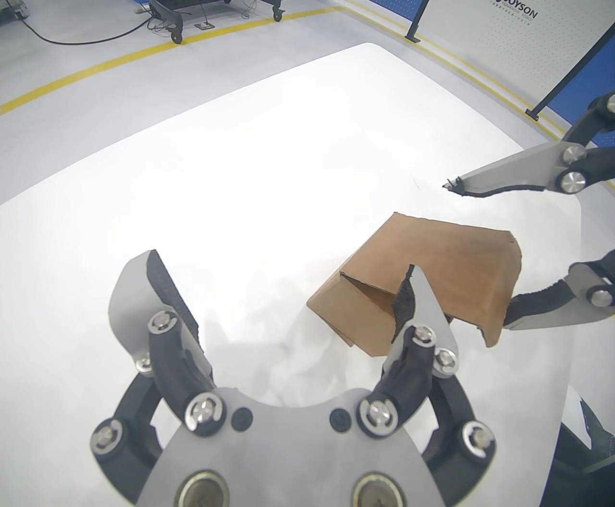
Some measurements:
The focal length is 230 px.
What's the distance from my viewpoint to the spot at (527, 102) (centimetres)?
=> approx. 199.1 centimeters
What's the distance from my viewpoint to the spot at (88, 233) (centimetres)?
=> approx. 20.6 centimeters
What's the distance from my viewpoint to the spot at (121, 51) (centimetres)?
=> approx. 135.1 centimeters
